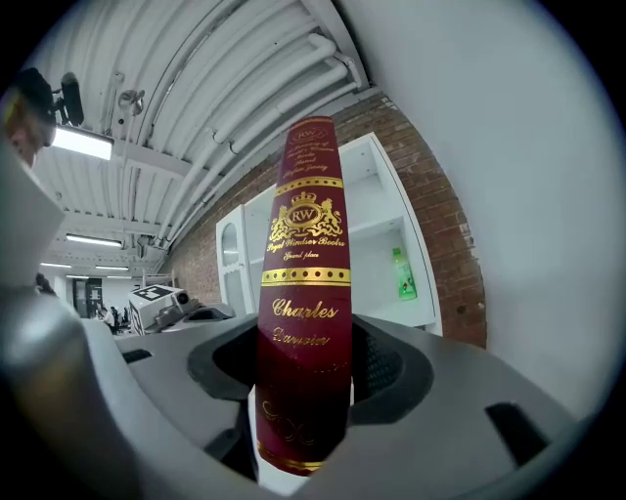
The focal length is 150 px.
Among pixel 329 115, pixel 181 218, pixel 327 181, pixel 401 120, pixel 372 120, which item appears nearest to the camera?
pixel 327 181

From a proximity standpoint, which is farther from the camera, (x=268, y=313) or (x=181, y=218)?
(x=181, y=218)

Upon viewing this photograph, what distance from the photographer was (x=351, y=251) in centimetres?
68.1

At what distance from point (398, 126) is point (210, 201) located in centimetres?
204.2

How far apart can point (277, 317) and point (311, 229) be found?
5.6 cm

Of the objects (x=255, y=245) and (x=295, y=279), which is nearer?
(x=295, y=279)

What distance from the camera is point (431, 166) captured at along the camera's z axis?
22.19 inches

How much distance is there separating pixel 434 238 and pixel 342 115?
0.997 m

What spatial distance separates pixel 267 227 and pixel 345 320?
0.855 meters

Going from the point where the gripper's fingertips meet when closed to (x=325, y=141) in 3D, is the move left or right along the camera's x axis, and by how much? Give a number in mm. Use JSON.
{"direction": "right", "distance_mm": 19}

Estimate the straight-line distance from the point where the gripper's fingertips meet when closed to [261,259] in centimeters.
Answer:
59.6

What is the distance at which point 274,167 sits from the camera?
1.114 meters

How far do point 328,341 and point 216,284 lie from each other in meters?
1.750

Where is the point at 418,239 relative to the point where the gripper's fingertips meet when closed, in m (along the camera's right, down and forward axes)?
(0.305, -0.070, 0.251)

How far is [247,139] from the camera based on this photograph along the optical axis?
2.973 ft

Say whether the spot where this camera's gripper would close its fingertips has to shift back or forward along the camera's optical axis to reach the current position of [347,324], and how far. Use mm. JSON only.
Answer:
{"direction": "back", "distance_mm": 27}

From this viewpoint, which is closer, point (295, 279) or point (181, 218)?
point (295, 279)

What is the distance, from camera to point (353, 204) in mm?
694

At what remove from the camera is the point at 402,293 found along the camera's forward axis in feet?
1.681

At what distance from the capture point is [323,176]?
0.100 meters

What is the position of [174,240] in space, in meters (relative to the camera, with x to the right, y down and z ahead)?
(-2.900, -0.106, 2.491)

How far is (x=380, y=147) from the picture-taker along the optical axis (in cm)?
42.3

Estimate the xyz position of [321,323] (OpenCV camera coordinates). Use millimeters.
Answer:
(6, 42, 74)

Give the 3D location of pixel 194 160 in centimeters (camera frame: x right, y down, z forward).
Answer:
(-132.2, -96.8, 127.8)

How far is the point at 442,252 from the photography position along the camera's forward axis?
533 mm

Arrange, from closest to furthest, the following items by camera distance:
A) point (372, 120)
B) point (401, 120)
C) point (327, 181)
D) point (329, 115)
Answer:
point (327, 181), point (401, 120), point (372, 120), point (329, 115)

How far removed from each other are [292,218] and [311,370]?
0.092 m
